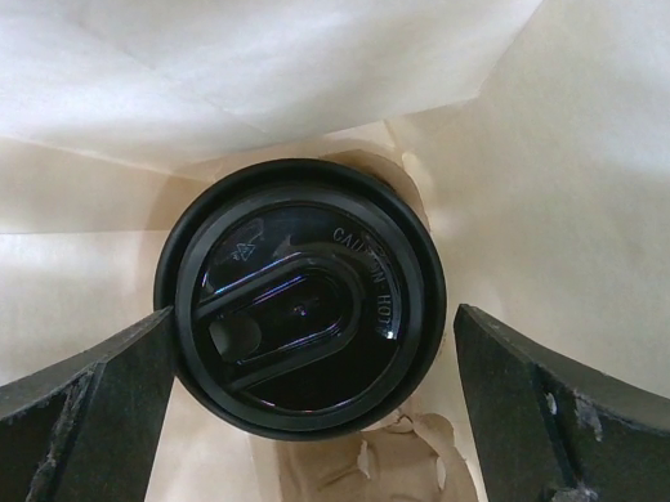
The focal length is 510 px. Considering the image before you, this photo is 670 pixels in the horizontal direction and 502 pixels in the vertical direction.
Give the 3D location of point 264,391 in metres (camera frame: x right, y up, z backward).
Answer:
(-0.021, -0.042, -0.147)

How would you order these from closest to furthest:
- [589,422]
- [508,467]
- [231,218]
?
[589,422] < [508,467] < [231,218]

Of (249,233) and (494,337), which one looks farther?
(249,233)

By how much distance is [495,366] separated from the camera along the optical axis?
4.64 inches

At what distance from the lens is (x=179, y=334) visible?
143 millimetres

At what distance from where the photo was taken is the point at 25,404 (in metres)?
0.08

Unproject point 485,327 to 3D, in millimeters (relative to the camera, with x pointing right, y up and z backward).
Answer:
(37, -19, -127)

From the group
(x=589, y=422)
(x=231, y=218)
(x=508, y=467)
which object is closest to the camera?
(x=589, y=422)

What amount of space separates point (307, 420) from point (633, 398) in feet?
0.29

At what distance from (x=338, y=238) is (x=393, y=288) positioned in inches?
0.84

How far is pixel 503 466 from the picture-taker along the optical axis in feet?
0.37

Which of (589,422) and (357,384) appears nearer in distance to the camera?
(589,422)

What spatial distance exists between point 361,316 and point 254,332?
31 millimetres

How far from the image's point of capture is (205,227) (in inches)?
5.59

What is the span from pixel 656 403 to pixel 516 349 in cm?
3.0

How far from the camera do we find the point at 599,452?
7.4cm

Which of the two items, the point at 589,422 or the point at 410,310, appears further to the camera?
the point at 410,310

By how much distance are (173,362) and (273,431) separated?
3.6 centimetres

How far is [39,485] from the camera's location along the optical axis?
2.93 inches

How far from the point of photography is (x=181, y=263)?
14.4cm

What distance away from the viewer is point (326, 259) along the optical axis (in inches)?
5.61

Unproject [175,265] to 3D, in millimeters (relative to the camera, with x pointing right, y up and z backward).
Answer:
(-46, -4, -146)

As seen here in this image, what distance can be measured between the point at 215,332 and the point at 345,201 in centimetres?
5.4
